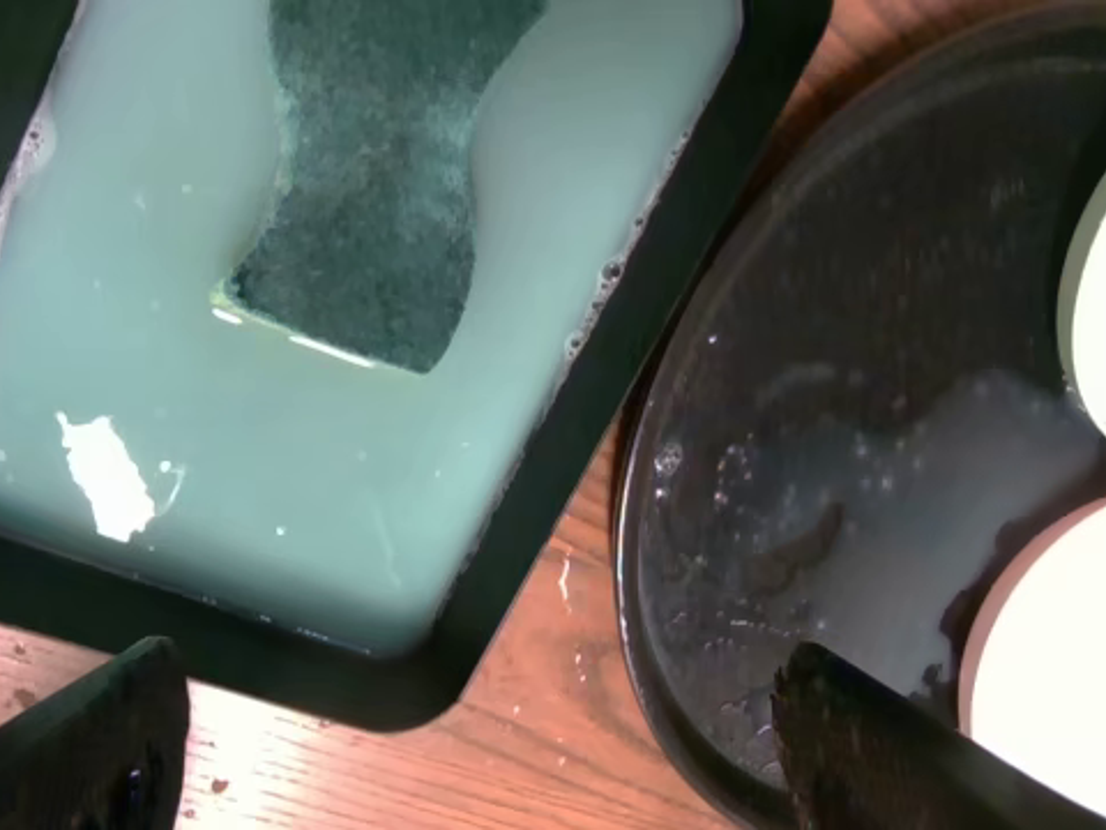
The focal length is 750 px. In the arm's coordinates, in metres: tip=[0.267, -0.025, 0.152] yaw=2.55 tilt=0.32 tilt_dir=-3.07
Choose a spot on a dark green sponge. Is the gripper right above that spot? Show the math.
Dark green sponge: at (388, 185)
Spot straight below the gripper: (354, 397)
Error right in the picture ~ 0.012 m
Error up in the picture ~ 0.067 m
Picture right, in the arm's axes = (cos(yaw), sin(yaw)) = (cos(2.55), sin(2.55)) = (-0.830, 0.558)
Picture up, in the arm's axes = (-sin(yaw), cos(yaw)) = (-0.558, -0.830)
Move = error right * picture right + error up * picture up = 0.012 * (-0.830, 0.558) + 0.067 * (-0.558, -0.830) = (-0.047, -0.049) m
Goal = tip + move = (0.267, -0.025) + (-0.047, -0.049) = (0.220, -0.074) m
Distance to move = sqrt((-0.047)**2 + (-0.049)**2) = 0.068 m
Lined up (within 0.02 m)? 0.068 >= 0.02, so no
